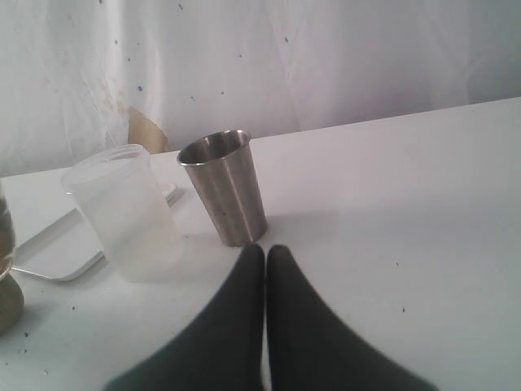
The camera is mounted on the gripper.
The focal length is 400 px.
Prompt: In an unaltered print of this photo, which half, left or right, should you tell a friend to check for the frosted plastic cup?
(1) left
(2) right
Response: 1

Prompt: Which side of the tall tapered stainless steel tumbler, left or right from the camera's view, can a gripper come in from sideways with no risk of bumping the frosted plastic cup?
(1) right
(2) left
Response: 1

